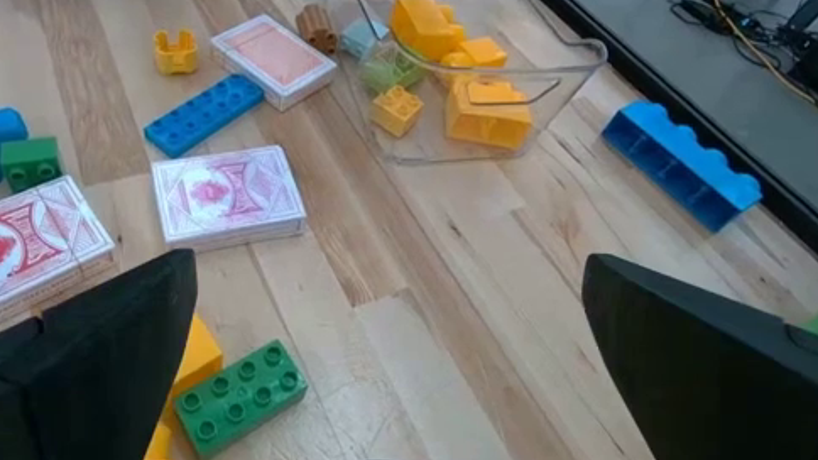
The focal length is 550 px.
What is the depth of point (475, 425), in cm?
31.8
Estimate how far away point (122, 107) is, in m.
0.424
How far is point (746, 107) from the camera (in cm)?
226.8
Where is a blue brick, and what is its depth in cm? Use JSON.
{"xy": [715, 191], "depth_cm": 44.9}
